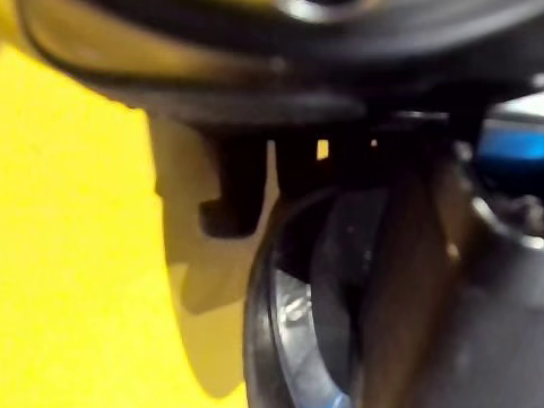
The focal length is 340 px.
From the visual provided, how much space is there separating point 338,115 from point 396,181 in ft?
0.06

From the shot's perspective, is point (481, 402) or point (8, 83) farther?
point (8, 83)

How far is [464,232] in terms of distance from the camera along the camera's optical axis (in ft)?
0.14

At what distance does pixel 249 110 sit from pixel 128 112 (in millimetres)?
69

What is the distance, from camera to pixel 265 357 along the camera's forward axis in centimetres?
9.4

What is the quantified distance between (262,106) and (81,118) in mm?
81

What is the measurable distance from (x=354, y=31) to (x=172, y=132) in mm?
99

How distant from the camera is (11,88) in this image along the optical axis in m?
0.11

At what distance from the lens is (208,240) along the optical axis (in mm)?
142

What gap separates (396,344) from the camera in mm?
59

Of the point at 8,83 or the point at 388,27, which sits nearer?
the point at 388,27

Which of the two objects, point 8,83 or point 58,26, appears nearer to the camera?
point 58,26

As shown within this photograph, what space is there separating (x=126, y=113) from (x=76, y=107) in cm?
1.4

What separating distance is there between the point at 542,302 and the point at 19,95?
134mm

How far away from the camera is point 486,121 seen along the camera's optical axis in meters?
0.04

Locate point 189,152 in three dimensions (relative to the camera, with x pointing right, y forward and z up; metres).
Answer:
(-0.031, 0.134, 0.020)

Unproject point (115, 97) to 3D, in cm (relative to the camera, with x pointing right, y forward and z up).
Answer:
(-3.2, 7.5, 2.2)

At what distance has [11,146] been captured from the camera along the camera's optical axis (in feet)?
0.36

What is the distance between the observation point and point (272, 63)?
49mm

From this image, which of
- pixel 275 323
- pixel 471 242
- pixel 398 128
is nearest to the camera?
pixel 471 242

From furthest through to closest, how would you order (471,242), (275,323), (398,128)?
(275,323)
(398,128)
(471,242)

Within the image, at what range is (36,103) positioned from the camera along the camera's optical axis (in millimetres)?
110

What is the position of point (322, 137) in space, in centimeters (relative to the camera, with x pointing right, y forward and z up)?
(1.3, 8.7, 1.7)
